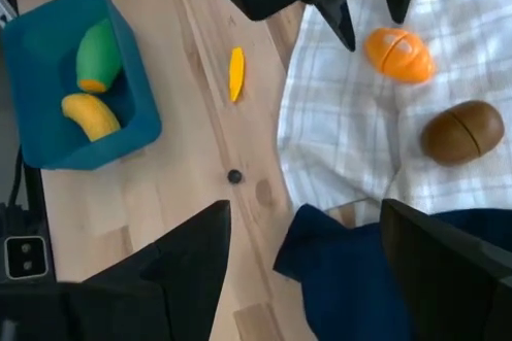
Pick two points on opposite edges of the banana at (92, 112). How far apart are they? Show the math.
Real size ≈ 3.5 cm
Opposite edges: (79, 125), (103, 102)
Size in the image = √((103 - 79)² + (125 - 102)²) = 33 px
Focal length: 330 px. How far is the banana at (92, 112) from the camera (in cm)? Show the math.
Depth = focal length · real size / size in the image = 330 · 3.5 / 33 = 35.0 cm
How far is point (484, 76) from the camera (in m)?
0.320
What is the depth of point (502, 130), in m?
0.276
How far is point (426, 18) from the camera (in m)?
0.338
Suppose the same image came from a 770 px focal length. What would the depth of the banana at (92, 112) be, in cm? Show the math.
Depth = focal length · real size / size in the image = 770 · 3.5 / 33 = 81.7 cm
